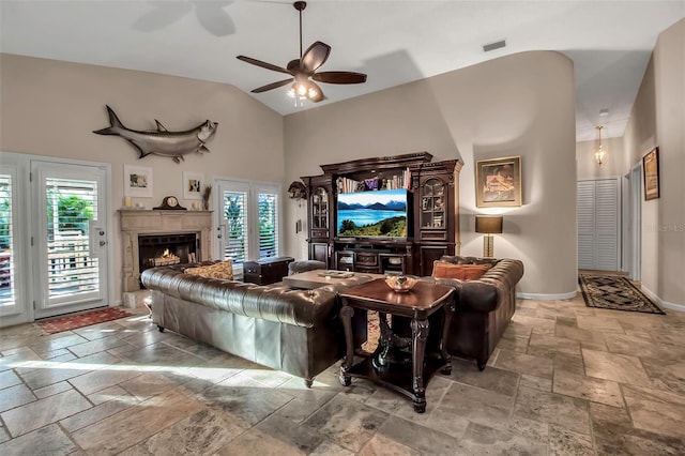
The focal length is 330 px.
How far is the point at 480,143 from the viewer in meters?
5.52

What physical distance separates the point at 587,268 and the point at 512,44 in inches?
228

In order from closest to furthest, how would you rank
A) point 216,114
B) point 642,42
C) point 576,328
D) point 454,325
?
point 454,325 < point 576,328 < point 642,42 < point 216,114

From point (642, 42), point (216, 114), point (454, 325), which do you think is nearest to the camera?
point (454, 325)

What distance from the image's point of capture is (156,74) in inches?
215

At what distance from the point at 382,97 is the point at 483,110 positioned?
6.30 feet

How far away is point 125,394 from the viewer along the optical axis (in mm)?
2469

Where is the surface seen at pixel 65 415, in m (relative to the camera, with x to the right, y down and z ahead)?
(-1.84, 1.25, 2.21)

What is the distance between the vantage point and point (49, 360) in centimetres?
312

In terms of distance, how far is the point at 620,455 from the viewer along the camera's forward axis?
5.83ft

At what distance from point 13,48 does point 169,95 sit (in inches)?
75.9

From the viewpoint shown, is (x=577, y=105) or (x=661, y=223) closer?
(x=661, y=223)

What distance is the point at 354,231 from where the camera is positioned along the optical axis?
631 cm

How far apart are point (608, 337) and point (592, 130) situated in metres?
5.95

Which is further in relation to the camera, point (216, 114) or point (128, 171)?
point (216, 114)

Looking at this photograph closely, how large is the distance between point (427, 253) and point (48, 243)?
5456 mm

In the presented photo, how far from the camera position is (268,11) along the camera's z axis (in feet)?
13.3

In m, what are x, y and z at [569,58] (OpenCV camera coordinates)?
(3.41, -2.54, 4.99)

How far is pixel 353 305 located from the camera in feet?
8.13

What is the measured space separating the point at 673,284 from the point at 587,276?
2.68 meters

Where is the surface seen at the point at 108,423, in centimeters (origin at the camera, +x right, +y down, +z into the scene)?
(-149, 124, 212)

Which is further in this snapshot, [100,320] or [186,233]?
[186,233]

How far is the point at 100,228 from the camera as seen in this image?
486 cm
